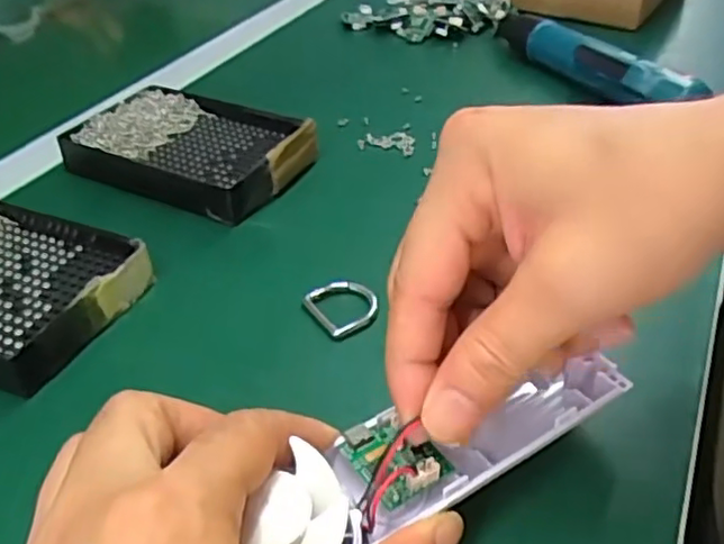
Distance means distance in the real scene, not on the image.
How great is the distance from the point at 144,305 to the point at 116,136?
0.482 feet

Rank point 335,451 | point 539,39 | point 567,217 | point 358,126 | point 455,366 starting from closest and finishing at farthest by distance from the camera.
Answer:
point 567,217, point 455,366, point 335,451, point 358,126, point 539,39

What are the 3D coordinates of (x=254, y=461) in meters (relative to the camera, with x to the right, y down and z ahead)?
(-0.029, 0.052, 0.190)

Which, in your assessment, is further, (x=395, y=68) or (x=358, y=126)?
(x=395, y=68)

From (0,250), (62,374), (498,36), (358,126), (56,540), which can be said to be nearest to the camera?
(56,540)

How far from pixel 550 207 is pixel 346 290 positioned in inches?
6.55

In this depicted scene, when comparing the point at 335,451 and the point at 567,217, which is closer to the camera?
the point at 567,217

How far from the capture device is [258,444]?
19.5 cm

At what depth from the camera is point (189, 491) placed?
0.546 feet

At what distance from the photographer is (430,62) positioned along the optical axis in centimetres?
57.9

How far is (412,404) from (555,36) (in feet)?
1.357

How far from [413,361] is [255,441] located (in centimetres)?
5.4

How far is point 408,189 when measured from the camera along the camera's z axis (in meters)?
0.429

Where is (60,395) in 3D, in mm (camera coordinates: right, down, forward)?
(-128, 52, 296)

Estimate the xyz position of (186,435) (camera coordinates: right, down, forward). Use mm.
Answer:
(-55, 51, 219)

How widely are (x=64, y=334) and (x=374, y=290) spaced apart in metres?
0.145

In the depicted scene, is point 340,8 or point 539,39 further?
point 340,8

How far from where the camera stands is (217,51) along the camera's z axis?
2.037 ft

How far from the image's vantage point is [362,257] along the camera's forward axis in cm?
37.7

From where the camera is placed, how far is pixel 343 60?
0.598 m

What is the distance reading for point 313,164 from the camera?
44.8 centimetres

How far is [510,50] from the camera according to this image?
593 mm

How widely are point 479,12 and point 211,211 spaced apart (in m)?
0.359
